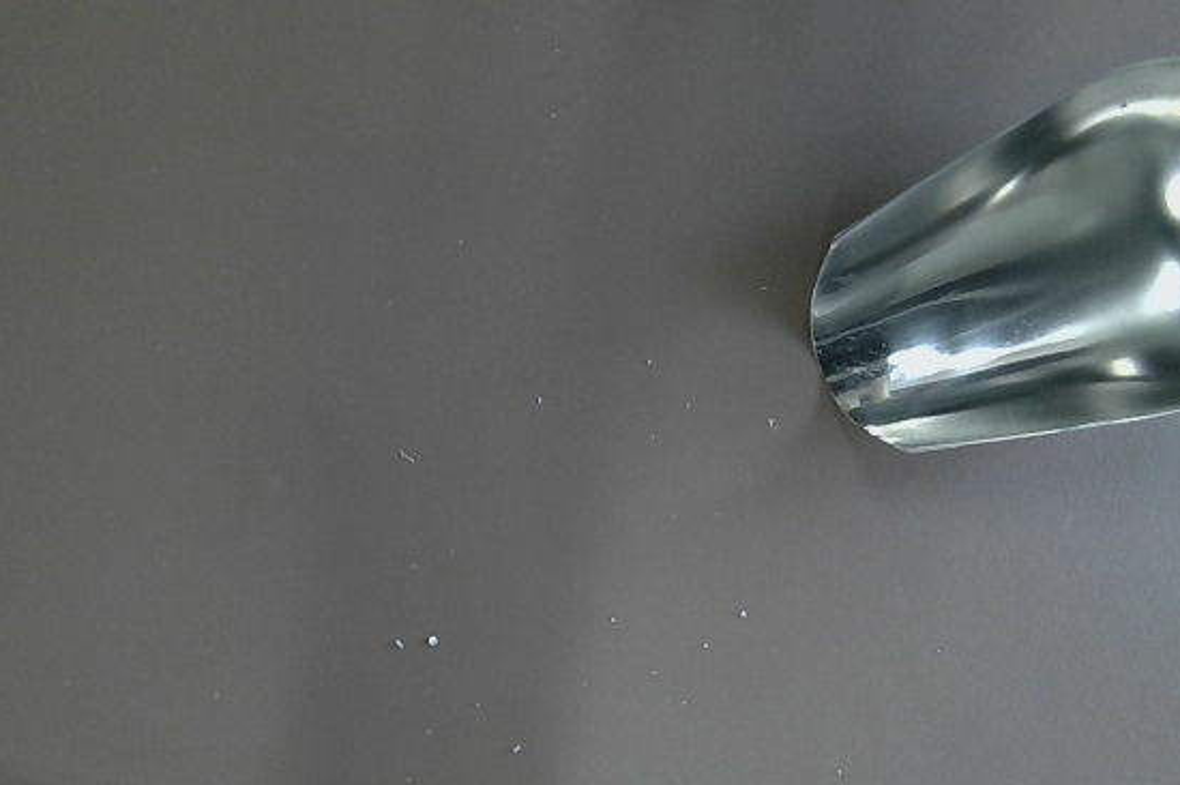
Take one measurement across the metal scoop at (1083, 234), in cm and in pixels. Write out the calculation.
True size ≈ 9.7 cm
Endpoints: (1022, 122), (1178, 409)
Apparent size = √((1178 - 1022)² + (409 - 122)²) = 327 px
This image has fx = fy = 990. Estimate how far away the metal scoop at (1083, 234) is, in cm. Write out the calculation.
Distance = focal length · true size / apparent size = 990 · 9.7 / 327 = 29.4 cm
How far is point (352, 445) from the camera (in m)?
0.325
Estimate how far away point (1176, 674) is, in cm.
32.8
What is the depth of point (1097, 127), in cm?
28.5
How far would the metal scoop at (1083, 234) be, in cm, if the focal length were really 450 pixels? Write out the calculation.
Distance = focal length · true size / apparent size = 450 · 9.7 / 327 = 13.3 cm
